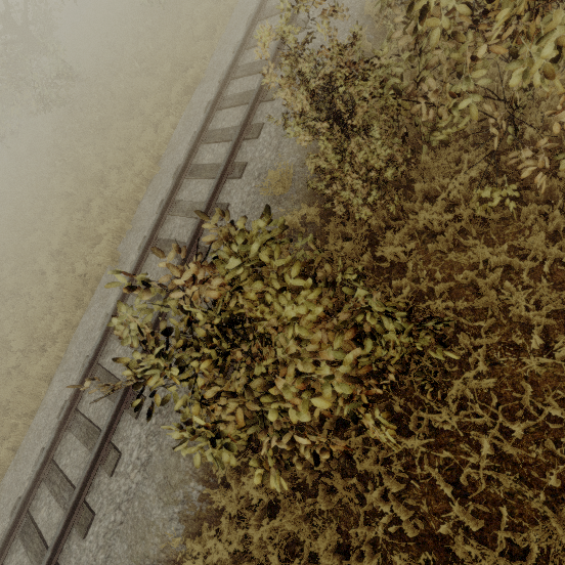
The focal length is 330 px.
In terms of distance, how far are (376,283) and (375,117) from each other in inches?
98.5

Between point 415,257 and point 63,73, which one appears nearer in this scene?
point 415,257

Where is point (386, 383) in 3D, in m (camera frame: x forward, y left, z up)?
(4.07, -1.31, -1.25)

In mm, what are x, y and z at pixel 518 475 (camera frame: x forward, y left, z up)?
(3693, -2713, -2207)

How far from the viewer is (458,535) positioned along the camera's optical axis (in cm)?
381

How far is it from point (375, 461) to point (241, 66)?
31.5 ft

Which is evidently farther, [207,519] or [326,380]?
[207,519]

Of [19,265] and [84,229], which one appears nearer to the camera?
[84,229]

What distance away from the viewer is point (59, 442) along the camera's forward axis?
283 inches

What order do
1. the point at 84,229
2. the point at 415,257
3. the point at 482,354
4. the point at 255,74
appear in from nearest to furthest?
the point at 482,354 → the point at 415,257 → the point at 255,74 → the point at 84,229

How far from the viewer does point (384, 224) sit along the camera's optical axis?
16.8 ft

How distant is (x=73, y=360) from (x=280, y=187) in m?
6.77

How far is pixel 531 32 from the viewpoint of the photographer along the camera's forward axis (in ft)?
9.79

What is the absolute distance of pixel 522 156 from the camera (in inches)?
165

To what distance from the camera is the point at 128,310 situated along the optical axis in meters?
3.49

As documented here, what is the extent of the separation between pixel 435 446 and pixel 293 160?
18.2 feet

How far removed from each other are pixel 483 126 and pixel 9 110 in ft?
66.7

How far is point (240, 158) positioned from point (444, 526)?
7.27m

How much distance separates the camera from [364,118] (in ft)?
14.6

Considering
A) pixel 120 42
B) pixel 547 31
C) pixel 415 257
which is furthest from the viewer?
pixel 120 42

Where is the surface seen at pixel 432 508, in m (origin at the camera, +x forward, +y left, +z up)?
(4.02, -1.86, -2.78)

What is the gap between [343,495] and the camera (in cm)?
449

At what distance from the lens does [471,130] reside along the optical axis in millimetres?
5239
